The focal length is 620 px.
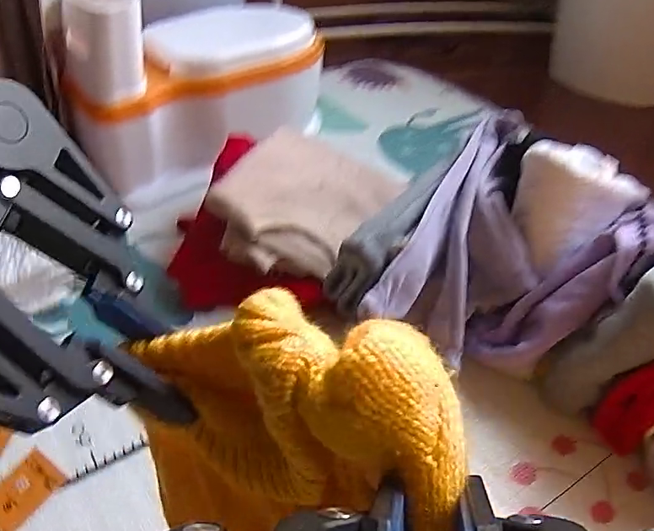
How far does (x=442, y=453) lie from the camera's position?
12.0 cm

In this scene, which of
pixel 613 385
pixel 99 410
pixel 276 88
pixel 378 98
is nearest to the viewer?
pixel 613 385

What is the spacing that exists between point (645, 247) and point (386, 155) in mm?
538

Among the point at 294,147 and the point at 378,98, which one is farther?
the point at 378,98

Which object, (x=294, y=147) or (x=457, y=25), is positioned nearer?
(x=294, y=147)

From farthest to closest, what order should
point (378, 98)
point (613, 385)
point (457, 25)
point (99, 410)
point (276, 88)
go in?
point (457, 25) > point (378, 98) > point (276, 88) > point (99, 410) > point (613, 385)

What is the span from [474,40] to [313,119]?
0.611 m

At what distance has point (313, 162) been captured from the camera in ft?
2.499

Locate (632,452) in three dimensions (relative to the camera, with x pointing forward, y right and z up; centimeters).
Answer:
(53.6, 29.1, -17.6)

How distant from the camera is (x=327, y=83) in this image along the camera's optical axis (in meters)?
1.233

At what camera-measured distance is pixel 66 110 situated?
2.970 feet

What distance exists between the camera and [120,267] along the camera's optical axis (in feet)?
0.824

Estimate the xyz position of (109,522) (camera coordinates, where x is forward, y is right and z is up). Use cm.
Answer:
(50.5, -20.0, -21.9)

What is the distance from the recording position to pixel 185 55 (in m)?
0.860

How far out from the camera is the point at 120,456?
1.841 feet

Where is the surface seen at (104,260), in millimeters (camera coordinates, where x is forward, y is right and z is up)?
(246, -91, 4)

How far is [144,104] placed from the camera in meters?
0.817

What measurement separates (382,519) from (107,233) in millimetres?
195

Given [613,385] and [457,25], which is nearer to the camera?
[613,385]

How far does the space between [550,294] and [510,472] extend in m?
0.176

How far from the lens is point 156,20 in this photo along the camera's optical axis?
3.479ft

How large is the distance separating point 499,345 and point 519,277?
2.75 inches

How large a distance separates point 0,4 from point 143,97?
0.981 feet
